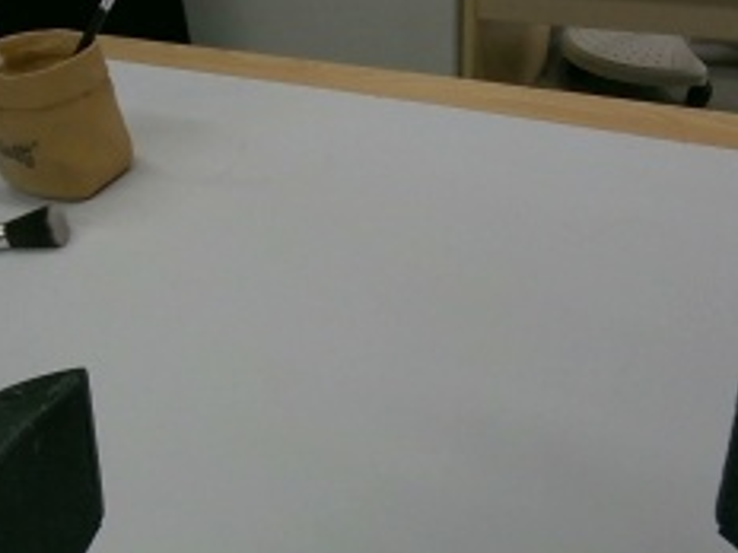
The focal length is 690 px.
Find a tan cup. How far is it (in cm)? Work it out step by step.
Location: (52, 128)
Edge pixels: (23, 35), (77, 198)
Size in pixels = sqrt((77 - 23)^2 + (198 - 35)^2) = 172 px
Actual size ≈ 10.2 cm
Depth = focal length * actual size / size in pixels = 690 * 10.2 / 172 = 40.9 cm
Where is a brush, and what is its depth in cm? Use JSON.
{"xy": [39, 230], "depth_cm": 36.6}
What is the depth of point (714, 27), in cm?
126.9
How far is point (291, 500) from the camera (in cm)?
23.8
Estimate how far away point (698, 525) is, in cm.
21.7
